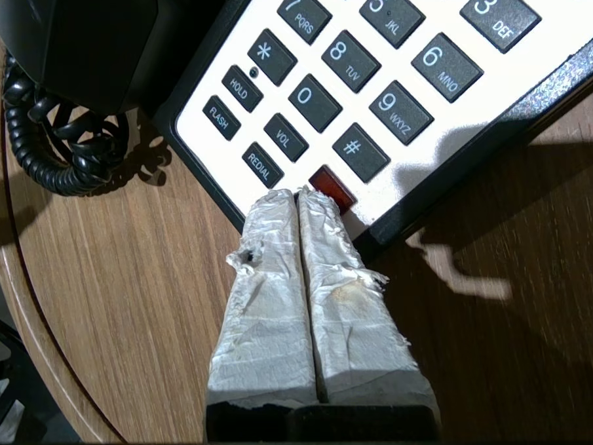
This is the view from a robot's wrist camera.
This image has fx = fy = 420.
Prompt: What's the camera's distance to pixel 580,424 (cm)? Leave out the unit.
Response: 14.5

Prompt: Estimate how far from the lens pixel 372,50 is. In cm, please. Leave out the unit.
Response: 11.4

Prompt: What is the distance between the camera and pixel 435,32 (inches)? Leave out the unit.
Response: 4.2

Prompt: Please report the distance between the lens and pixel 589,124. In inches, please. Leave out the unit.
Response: 5.3

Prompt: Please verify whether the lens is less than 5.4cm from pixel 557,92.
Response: No

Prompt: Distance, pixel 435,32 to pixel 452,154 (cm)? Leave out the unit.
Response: 3.0

